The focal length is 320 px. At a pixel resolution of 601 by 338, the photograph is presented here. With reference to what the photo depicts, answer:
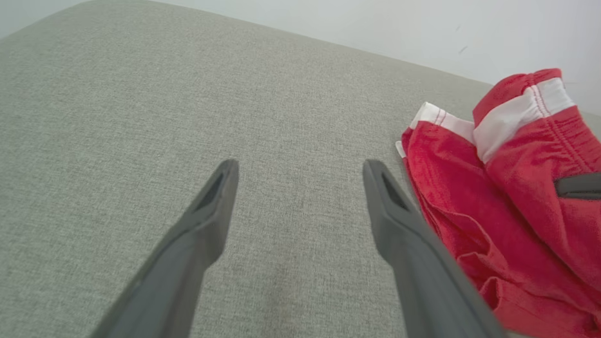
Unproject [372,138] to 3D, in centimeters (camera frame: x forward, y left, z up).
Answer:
(26.0, -5.9, 2.6)

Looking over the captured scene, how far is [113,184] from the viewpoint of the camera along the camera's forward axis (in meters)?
0.186

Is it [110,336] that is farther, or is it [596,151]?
[596,151]

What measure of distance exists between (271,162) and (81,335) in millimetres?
135

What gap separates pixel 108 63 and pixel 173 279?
26.9 centimetres

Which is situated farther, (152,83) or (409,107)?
(409,107)

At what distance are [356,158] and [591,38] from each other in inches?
26.53

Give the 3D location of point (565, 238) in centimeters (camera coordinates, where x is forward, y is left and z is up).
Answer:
(16.7, -14.0, -3.7)

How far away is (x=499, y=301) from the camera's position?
6.75 inches

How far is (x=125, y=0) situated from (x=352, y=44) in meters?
0.400

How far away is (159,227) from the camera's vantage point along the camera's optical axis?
0.582ft

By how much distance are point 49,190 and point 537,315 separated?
0.923ft

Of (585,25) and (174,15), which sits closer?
(174,15)

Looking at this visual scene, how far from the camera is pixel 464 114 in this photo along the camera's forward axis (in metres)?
0.330

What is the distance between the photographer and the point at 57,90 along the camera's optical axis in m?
0.228

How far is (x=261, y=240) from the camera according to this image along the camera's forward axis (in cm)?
18.5

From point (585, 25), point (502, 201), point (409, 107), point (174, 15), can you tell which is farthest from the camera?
point (585, 25)

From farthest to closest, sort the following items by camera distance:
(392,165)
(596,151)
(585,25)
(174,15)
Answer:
(585,25) > (174,15) > (392,165) > (596,151)

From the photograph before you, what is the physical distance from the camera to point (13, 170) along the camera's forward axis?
17.8 centimetres

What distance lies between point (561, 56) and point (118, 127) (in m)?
0.787

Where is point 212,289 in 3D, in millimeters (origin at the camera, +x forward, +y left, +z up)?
(166, 45, -61)

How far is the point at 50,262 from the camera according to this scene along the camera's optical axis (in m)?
0.155

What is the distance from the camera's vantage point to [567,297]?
17.8 centimetres
